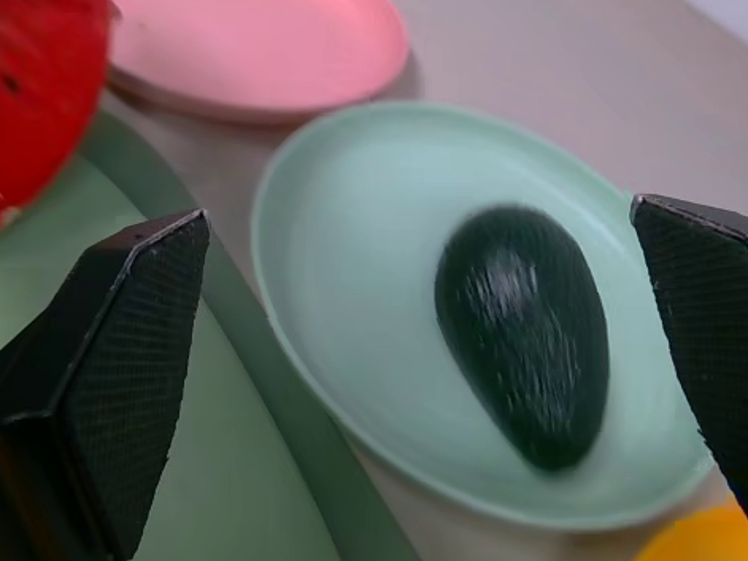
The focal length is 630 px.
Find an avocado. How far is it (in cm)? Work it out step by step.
Position in the image: (520, 309)
Edges: (477, 213), (583, 456)
Apparent size = √((583 − 477)² + (456 − 213)²) = 265 px
Real size ≈ 9.0 cm
Depth = focal length × real size / apparent size = 630 × 9.0 / 265 = 21.4 cm
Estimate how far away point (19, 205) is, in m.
0.203
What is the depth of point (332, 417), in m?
0.190
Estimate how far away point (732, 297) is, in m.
0.076
